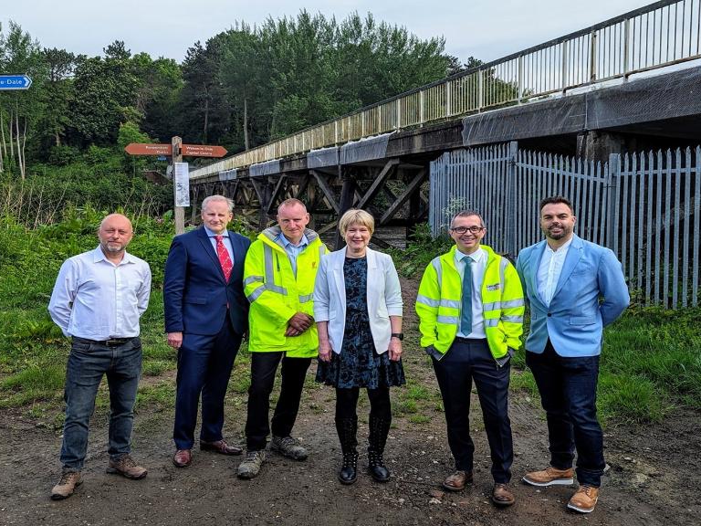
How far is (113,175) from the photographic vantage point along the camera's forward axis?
52.1m

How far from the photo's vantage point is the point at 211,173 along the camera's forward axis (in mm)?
32105

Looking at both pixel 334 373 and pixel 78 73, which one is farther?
pixel 78 73

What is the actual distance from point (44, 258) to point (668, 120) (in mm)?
8861

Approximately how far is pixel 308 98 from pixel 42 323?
141ft

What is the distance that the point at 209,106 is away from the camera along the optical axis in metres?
65.7

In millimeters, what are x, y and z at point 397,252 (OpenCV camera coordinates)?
(902, -201, 12062)

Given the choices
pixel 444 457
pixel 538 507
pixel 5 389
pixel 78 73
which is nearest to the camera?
pixel 538 507

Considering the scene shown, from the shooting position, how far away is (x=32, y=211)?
12.9m

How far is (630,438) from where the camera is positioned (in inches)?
169

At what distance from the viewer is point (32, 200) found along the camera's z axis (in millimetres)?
13661

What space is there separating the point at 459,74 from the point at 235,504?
346 inches

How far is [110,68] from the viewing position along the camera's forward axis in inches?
2574

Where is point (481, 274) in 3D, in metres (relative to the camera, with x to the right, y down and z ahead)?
(0.73, 0.06, 3.49)

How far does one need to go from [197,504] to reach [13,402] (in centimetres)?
258

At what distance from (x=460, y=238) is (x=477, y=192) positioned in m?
6.75

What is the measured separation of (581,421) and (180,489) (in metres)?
2.23

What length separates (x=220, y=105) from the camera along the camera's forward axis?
6378 cm

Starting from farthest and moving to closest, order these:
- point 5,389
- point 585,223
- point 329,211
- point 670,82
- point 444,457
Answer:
point 329,211, point 585,223, point 670,82, point 5,389, point 444,457

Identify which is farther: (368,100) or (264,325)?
(368,100)

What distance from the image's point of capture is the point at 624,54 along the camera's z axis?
23.5 ft

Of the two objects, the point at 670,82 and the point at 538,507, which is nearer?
the point at 538,507

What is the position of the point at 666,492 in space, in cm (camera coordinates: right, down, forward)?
(178, 129, 355)
